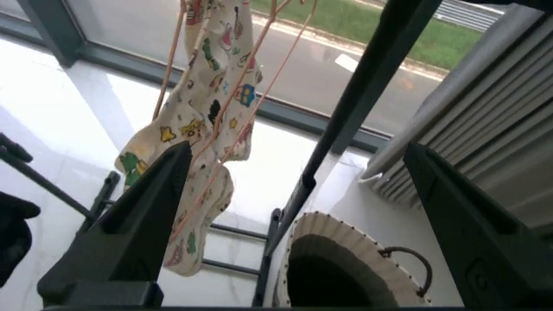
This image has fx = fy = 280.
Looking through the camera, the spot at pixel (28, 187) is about 1.017 m away.
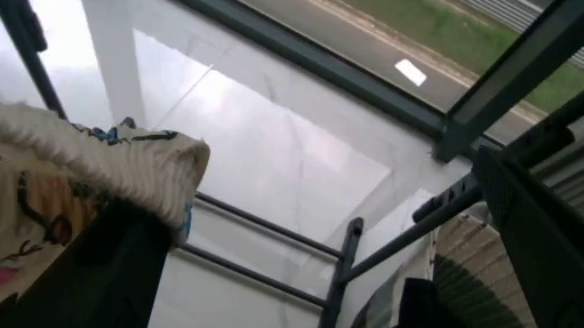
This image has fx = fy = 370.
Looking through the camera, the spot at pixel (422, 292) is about 0.568 m away.
